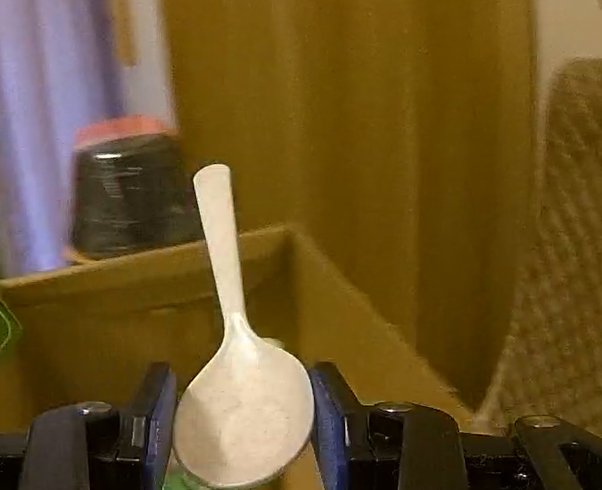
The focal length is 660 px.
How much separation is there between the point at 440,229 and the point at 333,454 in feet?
2.721

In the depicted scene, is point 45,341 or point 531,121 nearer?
point 45,341

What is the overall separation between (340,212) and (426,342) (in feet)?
0.864

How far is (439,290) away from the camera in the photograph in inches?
37.34

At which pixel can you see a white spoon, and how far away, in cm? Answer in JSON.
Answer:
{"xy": [239, 387], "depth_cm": 13.4}

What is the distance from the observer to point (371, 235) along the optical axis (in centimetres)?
87.5

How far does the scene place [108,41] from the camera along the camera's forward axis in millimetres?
1409

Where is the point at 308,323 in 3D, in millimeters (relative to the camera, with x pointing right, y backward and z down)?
(5, -479, 56)

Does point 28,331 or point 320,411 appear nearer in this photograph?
point 320,411

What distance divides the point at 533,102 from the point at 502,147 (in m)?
0.080

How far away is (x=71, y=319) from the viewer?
17.28 inches

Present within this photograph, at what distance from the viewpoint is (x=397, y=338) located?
317mm

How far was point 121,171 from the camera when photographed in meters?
0.531

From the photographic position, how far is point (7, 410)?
367mm

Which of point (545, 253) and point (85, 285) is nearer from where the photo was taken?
point (85, 285)

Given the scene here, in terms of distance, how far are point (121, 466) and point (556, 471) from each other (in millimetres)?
61

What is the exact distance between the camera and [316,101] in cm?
78.4

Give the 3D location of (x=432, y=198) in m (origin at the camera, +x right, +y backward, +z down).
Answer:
(0.177, -0.889, -0.061)
